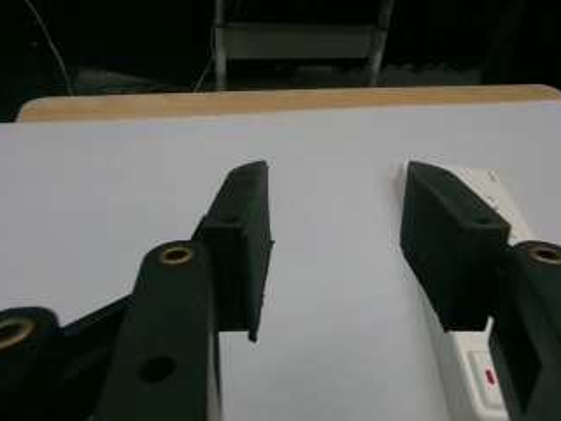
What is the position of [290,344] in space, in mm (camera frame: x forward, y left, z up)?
(218, -6, -77)

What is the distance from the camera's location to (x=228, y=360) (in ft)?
0.686

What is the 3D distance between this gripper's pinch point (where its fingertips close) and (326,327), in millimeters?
137

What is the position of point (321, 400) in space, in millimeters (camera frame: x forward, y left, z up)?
(195, -22, -99)

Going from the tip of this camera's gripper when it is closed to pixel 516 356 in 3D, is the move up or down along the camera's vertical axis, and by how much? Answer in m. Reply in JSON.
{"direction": "down", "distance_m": 0.027}

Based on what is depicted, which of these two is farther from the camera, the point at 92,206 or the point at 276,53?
the point at 276,53

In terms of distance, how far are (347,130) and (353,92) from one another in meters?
0.147

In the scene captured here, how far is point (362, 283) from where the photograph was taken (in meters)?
0.256

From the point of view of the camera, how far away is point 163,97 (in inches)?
19.38

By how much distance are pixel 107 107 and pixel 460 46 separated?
247.1 cm

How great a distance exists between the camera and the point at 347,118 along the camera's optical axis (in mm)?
447

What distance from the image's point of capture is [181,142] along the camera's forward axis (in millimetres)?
378

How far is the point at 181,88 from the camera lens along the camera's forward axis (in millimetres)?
1979

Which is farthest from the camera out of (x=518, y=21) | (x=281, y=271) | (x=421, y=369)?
(x=518, y=21)

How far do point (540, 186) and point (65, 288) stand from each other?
420mm

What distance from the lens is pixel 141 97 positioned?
488 mm

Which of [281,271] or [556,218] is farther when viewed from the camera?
[556,218]

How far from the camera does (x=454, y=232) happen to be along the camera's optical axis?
80 mm

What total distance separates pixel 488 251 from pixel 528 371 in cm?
2.4

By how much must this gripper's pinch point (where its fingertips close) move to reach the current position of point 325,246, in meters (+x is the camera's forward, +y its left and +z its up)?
(0.171, -0.015, -0.025)

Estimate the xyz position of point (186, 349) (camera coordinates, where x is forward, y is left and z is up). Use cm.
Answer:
(5.5, 1.3, -2.0)

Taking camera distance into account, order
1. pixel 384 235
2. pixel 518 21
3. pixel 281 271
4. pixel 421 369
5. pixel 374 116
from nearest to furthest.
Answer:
pixel 421 369
pixel 281 271
pixel 384 235
pixel 374 116
pixel 518 21

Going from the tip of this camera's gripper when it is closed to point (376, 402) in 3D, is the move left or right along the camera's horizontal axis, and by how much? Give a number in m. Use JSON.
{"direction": "right", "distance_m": 0.031}

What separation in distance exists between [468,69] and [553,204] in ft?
8.037

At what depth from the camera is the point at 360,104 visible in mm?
506

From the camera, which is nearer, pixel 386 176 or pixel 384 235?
pixel 384 235

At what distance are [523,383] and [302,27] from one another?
185.5 cm
